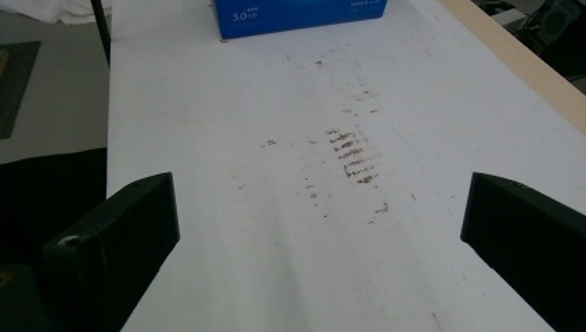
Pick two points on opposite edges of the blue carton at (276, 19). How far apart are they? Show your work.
Physical size ~ 20.6 cm
Edge pixels: (217, 19), (360, 19)
Apparent size = 360 - 217 = 143 px
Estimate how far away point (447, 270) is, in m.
0.248
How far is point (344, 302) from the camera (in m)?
0.232
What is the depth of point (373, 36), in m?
0.425
